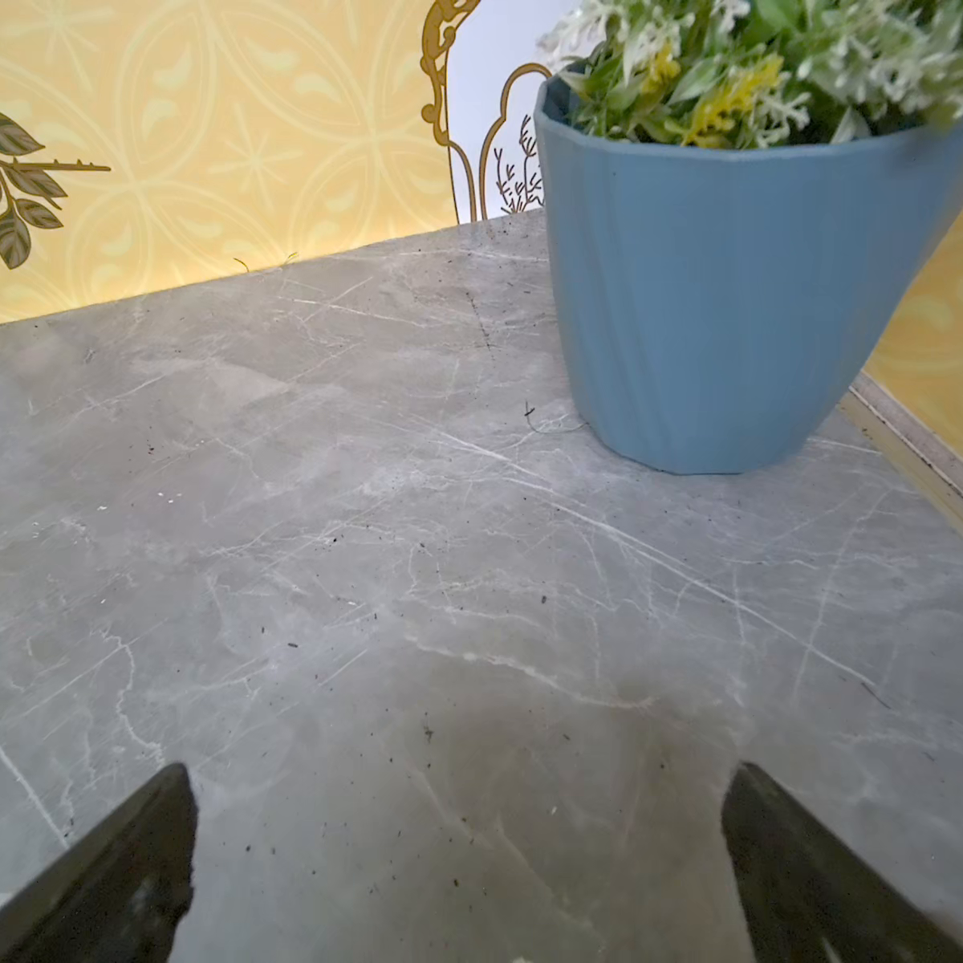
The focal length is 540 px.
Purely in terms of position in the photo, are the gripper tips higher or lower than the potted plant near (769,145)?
Lower.

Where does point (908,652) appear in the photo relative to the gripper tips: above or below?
Above.

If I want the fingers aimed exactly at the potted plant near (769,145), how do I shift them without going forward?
Right: 0.080 metres, up: 0.098 metres.

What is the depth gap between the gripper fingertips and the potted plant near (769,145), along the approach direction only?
0.096 metres.

